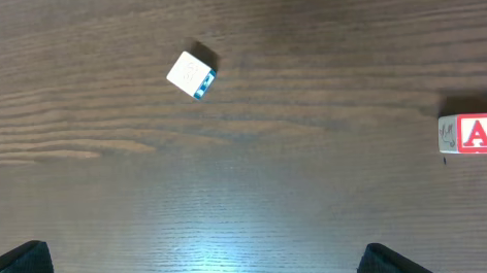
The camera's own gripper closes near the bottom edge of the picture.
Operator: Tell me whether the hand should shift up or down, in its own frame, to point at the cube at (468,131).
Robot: down
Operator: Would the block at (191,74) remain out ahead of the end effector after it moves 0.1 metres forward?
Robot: yes
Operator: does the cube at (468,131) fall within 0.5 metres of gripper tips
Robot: yes
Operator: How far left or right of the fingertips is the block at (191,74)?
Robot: left 0.009 metres
